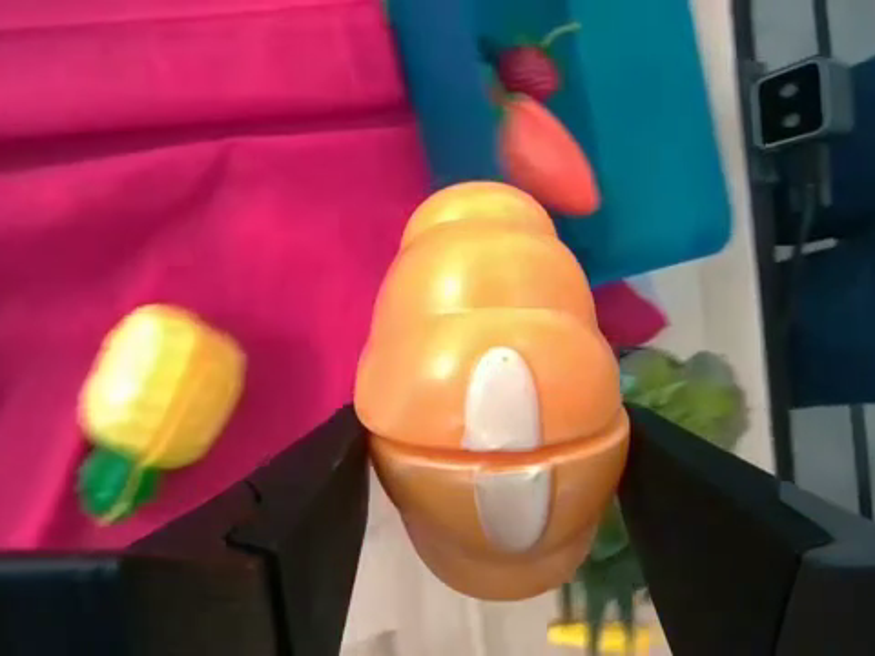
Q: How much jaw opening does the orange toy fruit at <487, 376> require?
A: 0.039 m
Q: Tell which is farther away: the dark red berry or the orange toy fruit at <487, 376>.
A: the dark red berry
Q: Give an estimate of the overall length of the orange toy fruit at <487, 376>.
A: 0.067 m
